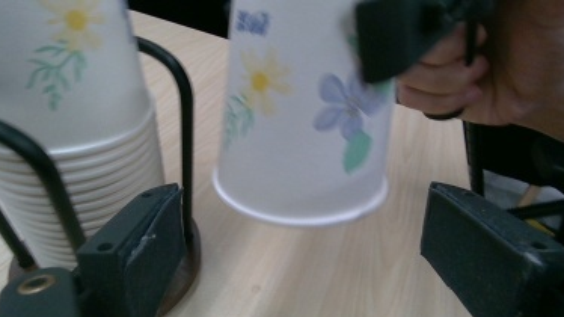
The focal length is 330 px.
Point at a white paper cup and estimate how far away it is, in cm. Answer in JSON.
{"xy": [299, 175], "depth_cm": 10.6}
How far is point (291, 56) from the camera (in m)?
0.091
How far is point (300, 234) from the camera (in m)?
0.254
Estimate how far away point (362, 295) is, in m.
0.222
